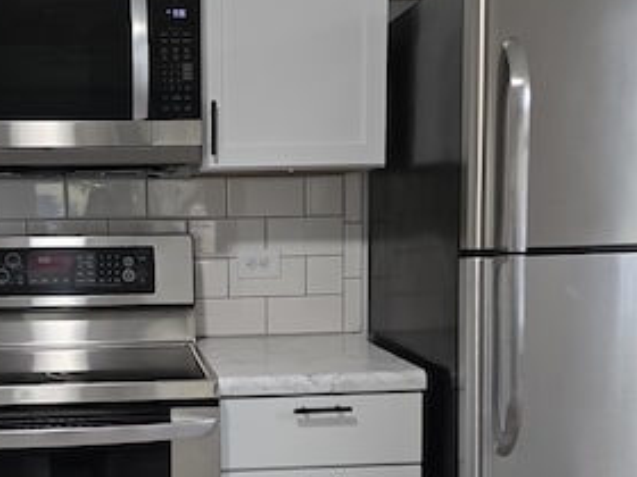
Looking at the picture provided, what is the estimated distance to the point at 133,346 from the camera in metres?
2.30

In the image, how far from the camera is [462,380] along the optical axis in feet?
6.06

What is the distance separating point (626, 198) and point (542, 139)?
0.66 feet

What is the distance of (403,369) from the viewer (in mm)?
2012

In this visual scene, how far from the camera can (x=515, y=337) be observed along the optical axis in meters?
1.79

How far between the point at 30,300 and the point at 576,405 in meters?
1.33

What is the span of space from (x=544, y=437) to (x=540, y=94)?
668 millimetres

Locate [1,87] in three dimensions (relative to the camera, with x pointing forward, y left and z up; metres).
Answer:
(1.97, 0.72, 0.35)

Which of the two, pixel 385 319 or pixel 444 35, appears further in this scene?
pixel 385 319

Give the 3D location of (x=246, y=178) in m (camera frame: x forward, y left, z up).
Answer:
(2.51, 0.21, 0.17)

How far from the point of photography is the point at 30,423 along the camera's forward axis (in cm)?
173

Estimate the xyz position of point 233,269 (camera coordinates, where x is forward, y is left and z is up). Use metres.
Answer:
(2.51, 0.24, -0.09)

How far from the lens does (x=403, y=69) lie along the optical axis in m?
2.25

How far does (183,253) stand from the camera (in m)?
2.35

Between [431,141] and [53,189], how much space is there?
1024mm

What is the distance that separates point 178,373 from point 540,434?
760 millimetres

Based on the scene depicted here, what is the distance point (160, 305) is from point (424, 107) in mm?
834

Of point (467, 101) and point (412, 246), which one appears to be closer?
point (467, 101)

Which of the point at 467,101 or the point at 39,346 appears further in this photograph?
the point at 39,346

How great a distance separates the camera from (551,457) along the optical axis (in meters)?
1.82

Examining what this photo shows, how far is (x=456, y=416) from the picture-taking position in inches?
73.9
